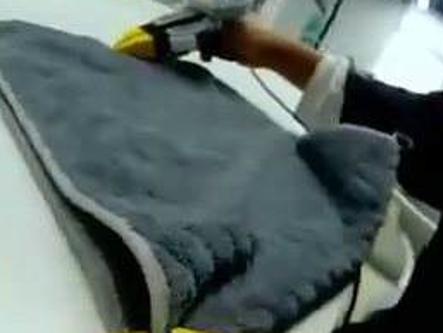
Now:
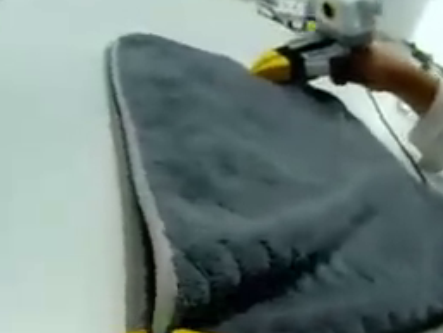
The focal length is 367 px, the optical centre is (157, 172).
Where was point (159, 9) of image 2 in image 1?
[90, 10]
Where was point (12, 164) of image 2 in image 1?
out of view
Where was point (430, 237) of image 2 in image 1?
[306, 198]
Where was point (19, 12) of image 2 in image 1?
out of view
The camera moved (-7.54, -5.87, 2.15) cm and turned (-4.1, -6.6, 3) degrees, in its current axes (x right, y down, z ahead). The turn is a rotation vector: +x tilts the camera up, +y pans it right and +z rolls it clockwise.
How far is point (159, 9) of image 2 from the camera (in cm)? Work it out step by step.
Same point in image 1: (90, 10)
Lens distortion: too large to triangulate
Depth ~ 61.8 cm
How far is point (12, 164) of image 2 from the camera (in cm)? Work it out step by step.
Same point in image 1: out of view, so can't triangulate
Depth ~ 17.9 cm
